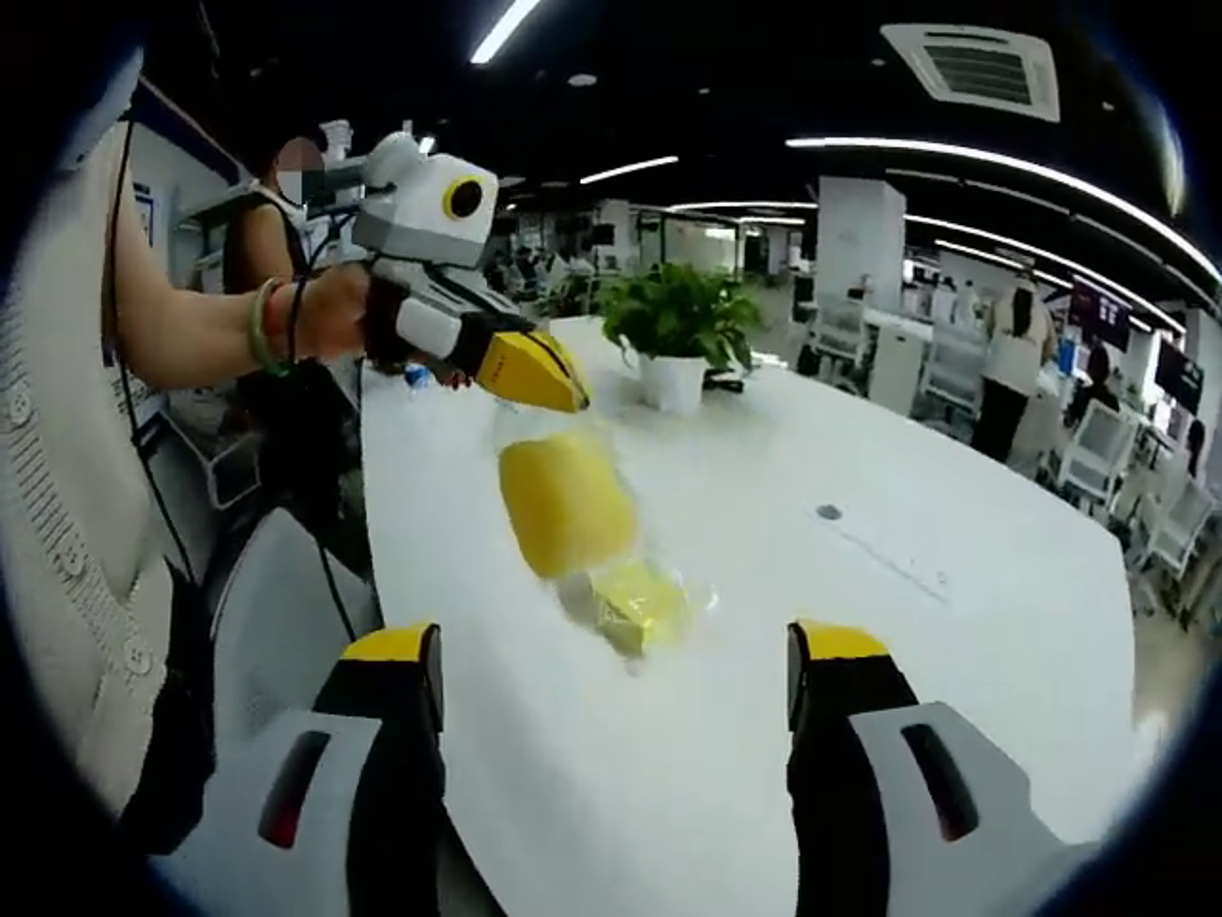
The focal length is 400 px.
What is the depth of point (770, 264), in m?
5.003
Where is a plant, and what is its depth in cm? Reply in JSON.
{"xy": [676, 310], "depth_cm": 75.0}
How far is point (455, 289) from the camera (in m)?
0.200
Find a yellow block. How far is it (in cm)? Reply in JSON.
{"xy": [569, 507], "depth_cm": 18.7}
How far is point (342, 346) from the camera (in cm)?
22.0
